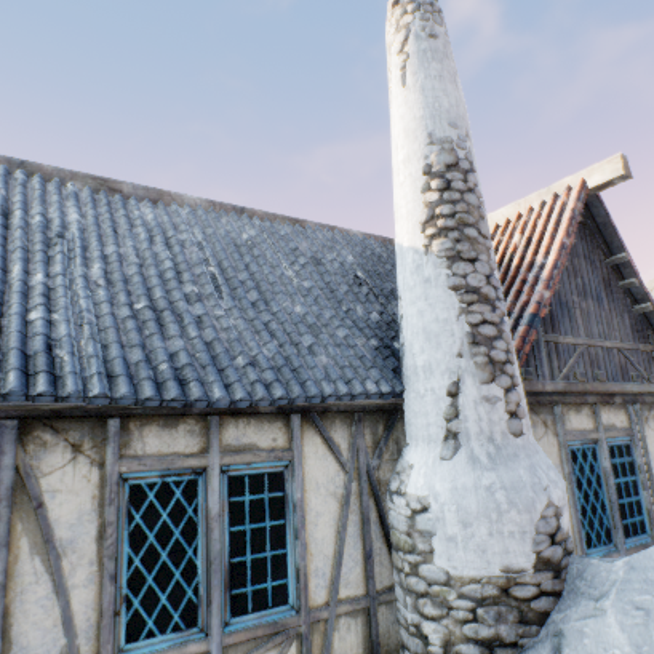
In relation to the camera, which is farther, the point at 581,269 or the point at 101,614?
the point at 581,269

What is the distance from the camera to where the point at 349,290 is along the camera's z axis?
695cm

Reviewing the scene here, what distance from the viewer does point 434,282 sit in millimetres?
5228

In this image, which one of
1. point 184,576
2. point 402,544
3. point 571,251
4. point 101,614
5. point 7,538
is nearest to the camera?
point 7,538

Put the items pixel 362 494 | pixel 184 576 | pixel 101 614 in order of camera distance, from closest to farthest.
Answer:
1. pixel 101 614
2. pixel 184 576
3. pixel 362 494

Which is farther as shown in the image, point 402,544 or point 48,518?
point 402,544

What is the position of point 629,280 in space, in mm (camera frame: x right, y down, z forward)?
(4369, -685, 7651)

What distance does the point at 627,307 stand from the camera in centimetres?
776

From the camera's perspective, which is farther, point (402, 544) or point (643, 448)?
point (643, 448)

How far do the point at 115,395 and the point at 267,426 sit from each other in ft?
5.30

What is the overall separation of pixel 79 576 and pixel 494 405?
3764 mm

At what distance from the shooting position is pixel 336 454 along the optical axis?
525 centimetres

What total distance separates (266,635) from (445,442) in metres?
2.32

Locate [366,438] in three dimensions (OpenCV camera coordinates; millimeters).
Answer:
(416, 1195, 5551)

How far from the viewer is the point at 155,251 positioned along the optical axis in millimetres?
5788

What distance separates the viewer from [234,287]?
19.2ft

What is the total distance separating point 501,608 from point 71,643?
10.8 feet

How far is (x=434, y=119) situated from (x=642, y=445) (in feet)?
17.7

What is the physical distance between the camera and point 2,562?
3483mm

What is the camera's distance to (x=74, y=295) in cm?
452

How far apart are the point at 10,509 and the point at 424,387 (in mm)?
3626

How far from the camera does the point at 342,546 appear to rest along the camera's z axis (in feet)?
16.7

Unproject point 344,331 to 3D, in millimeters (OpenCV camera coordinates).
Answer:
(192, 48, 5985)
